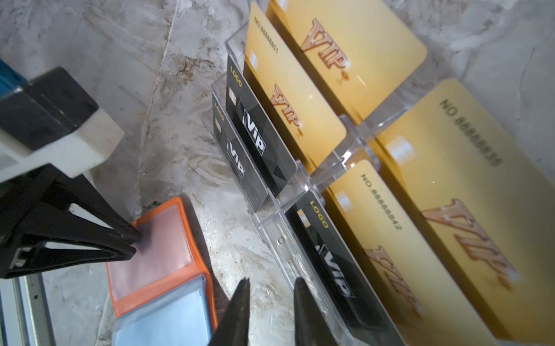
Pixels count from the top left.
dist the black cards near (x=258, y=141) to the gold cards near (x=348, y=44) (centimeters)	7.7
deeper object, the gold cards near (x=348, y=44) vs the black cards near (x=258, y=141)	black cards
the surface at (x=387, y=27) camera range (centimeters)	7.9
